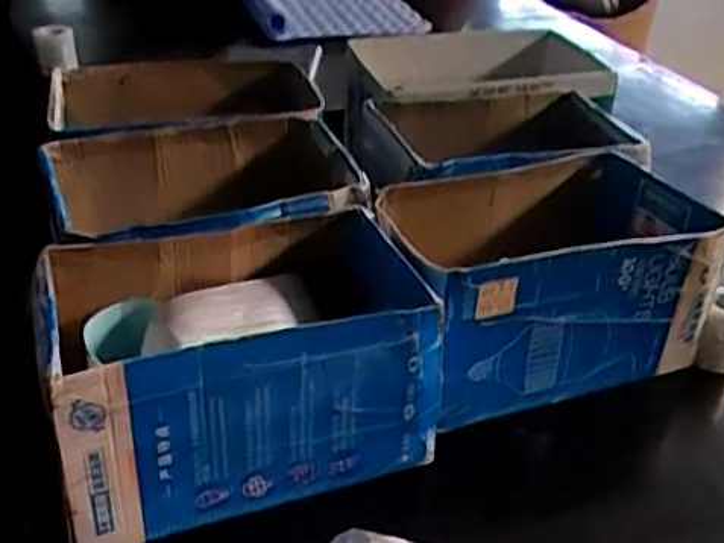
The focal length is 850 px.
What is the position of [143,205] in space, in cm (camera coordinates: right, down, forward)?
(-23.8, -7.2, 93.7)

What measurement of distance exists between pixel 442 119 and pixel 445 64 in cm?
13.8

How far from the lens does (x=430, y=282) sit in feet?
2.080

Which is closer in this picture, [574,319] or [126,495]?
[126,495]

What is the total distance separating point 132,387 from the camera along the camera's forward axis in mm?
539

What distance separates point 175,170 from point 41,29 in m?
0.601

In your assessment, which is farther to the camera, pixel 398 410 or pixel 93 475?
pixel 398 410

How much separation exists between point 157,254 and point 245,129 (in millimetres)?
252

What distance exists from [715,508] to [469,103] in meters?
0.506

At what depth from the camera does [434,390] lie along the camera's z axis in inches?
25.19

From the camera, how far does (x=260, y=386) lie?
57.9 cm

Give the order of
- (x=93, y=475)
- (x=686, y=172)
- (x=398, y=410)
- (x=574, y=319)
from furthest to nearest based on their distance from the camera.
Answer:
(x=686, y=172)
(x=574, y=319)
(x=398, y=410)
(x=93, y=475)

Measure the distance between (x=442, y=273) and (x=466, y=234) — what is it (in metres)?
0.198

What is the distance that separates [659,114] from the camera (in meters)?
1.275

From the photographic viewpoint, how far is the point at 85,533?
0.584 meters

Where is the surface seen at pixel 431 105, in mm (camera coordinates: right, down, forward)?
(80, -189, 965)

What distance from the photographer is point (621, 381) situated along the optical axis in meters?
0.759

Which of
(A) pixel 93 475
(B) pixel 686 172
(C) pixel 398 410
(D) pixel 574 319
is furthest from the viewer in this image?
(B) pixel 686 172

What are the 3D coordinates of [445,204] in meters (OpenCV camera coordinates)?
(0.078, -0.063, 0.789)

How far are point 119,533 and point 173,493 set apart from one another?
0.045 m

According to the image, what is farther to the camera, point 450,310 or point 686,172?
point 686,172

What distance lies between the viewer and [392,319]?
588mm

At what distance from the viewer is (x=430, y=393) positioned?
636 mm
